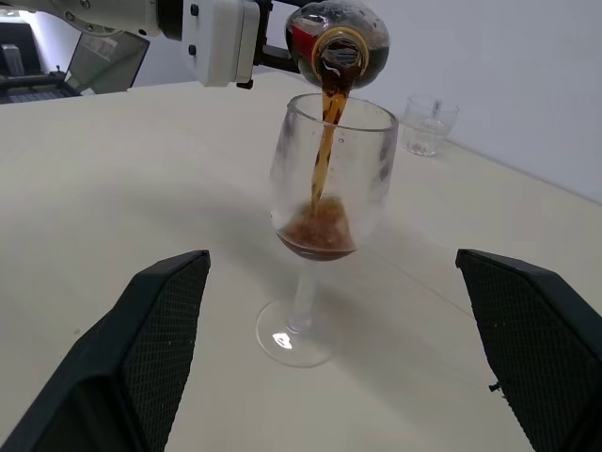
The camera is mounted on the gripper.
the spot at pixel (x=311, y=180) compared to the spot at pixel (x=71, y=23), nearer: The spot at pixel (x=311, y=180).
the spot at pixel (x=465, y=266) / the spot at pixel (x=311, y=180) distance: 110 mm.
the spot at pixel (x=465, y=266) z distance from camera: 100 mm.
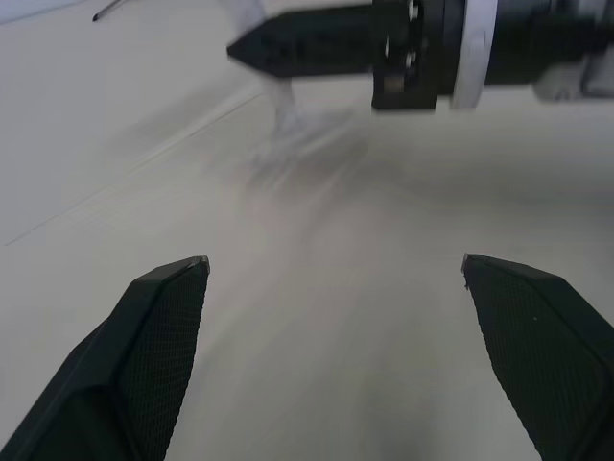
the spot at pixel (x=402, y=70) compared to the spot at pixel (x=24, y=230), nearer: The spot at pixel (x=402, y=70).
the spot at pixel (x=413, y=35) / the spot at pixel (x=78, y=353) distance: 147 mm.
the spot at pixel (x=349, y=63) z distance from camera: 157 mm.
